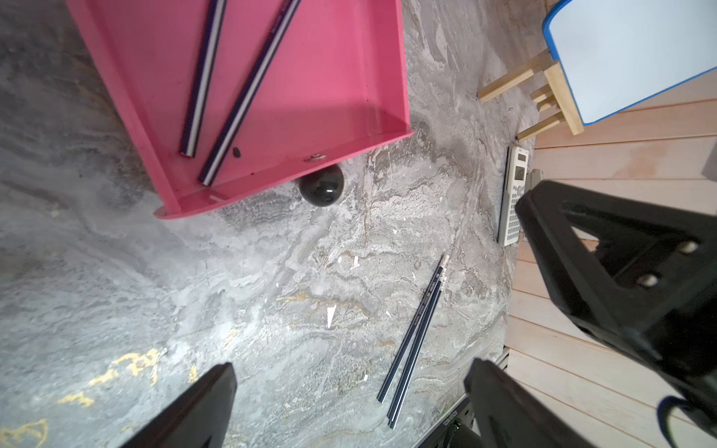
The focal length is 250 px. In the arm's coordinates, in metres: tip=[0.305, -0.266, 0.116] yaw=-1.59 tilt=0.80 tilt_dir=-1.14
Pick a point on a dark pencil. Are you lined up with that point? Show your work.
Dark pencil: at (444, 258)
Where the gripper would land if lowered vertically: (250, 292)
Offset right in the image ≈ 0.253 m
Offset up in the image ≈ -0.023 m (as if seen from straight overhead; perspective puts the point's pixel above the landing spot)
Image right, in the arm's axes = (cos(yaw), sin(yaw)) = (cos(-1.59), sin(-1.59)) = (-0.019, -1.000)
Image up, in the arm's axes = (-sin(yaw), cos(yaw)) = (1.000, -0.019)
Move = offset right × image right + offset up × image up = 0.253 × (-0.019, -1.000) + (-0.023) × (1.000, -0.019) = (-0.028, -0.253) m
Target = tip + move = (0.305, -0.266) + (-0.028, -0.253) = (0.277, -0.519) m
Length of the move = √((-0.028)² + (-0.253)²) = 0.255 m
Lined up (within 0.02 m)? 0.255 ≥ 0.02, so no
